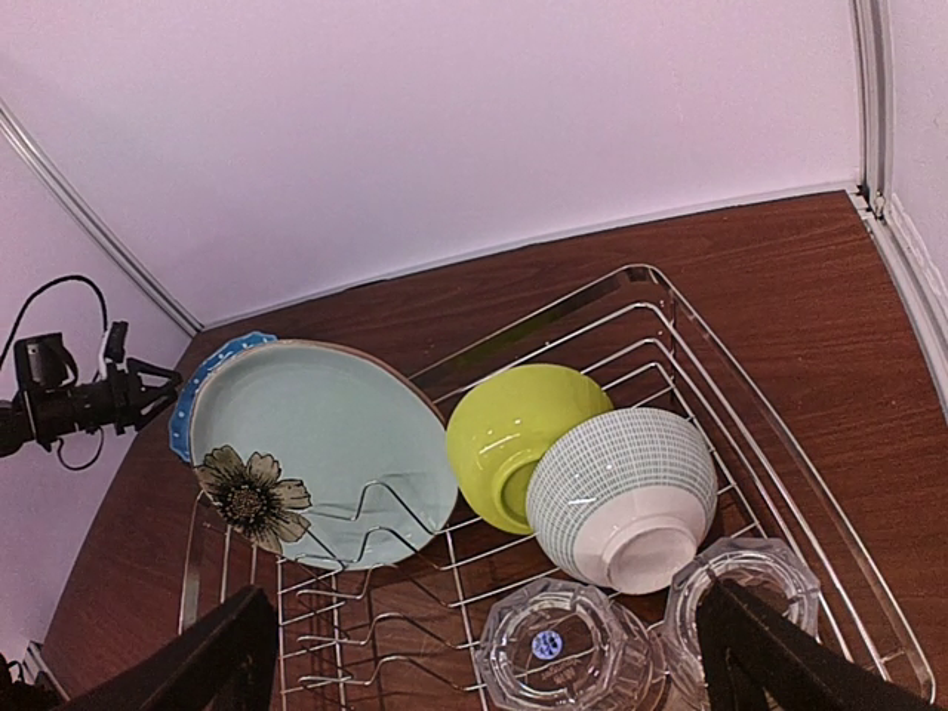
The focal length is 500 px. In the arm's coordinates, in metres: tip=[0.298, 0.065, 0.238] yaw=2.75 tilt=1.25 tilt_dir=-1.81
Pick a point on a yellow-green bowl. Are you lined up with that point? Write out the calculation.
Yellow-green bowl: at (511, 418)
Going straight down, the gripper lands at: (612, 681)
Gap right in the picture ≈ -0.035 m
Gap up in the picture ≈ 0.148 m
Picture right, in the arm's axes = (cos(yaw), sin(yaw)) = (cos(2.75), sin(2.75)) = (-0.924, 0.382)
Picture up, in the arm's axes = (-sin(yaw), cos(yaw)) = (-0.382, -0.924)
Move = gap right × picture right + gap up × picture up = -0.035 × (-0.924, 0.382) + 0.148 × (-0.382, -0.924) = (-0.024, -0.150) m
New position = tip + move = (0.298, 0.065) + (-0.024, -0.150) = (0.274, -0.085) m
Distance to move = √((-0.024)² + (-0.150)²) = 0.152 m
Lined up (within 0.02 m)? 0.152 ≥ 0.02, so no
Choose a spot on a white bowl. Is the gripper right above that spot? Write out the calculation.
White bowl: at (624, 492)
Going straight down, the gripper lands at: (612, 681)
Gap right in the picture ≈ 0.017 m
Gap up in the picture ≈ 0.086 m
Picture right, in the arm's axes = (cos(yaw), sin(yaw)) = (cos(2.75), sin(2.75)) = (-0.924, 0.382)
Picture up, in the arm's axes = (-sin(yaw), cos(yaw)) = (-0.382, -0.924)
Move = gap right × picture right + gap up × picture up = 0.017 × (-0.924, 0.382) + 0.086 × (-0.382, -0.924) = (-0.049, -0.073) m
New position = tip + move = (0.298, 0.065) + (-0.049, -0.073) = (0.249, -0.008) m
Distance to move = √((-0.049)² + (-0.073)²) = 0.088 m
Lined up (within 0.02 m)? 0.088 ≥ 0.02, so no
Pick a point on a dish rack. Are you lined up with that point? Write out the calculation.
Dish rack: at (379, 637)
Going straight down, the gripper lands at: (612, 681)
Gap right in the picture ≈ -0.195 m
Gap up in the picture ≈ 0.064 m
Picture right, in the arm's axes = (cos(yaw), sin(yaw)) = (cos(2.75), sin(2.75)) = (-0.924, 0.382)
Picture up, in the arm's axes = (-sin(yaw), cos(yaw)) = (-0.382, -0.924)
Move = gap right × picture right + gap up × picture up = -0.195 × (-0.924, 0.382) + 0.064 × (-0.382, -0.924) = (0.156, -0.134) m
New position = tip + move = (0.298, 0.065) + (0.156, -0.134) = (0.454, -0.069) m
Distance to move = √(0.156² + (-0.134)²) = 0.206 m
Lined up (within 0.02 m)? 0.206 ≥ 0.02, so no
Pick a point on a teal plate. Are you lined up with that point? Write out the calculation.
Teal plate: at (347, 428)
Going straight down, the gripper lands at: (612, 681)
Gap right in the picture ≈ -0.149 m
Gap up in the picture ≈ 0.171 m
Picture right, in the arm's axes = (cos(yaw), sin(yaw)) = (cos(2.75), sin(2.75)) = (-0.924, 0.382)
Picture up, in the arm's axes = (-sin(yaw), cos(yaw)) = (-0.382, -0.924)
Move = gap right × picture right + gap up × picture up = -0.149 × (-0.924, 0.382) + 0.171 × (-0.382, -0.924) = (0.072, -0.215) m
New position = tip + move = (0.298, 0.065) + (0.072, -0.215) = (0.370, -0.150) m
Distance to move = √(0.072² + (-0.215)²) = 0.227 m
Lined up (within 0.02 m)? 0.227 ≥ 0.02, so no
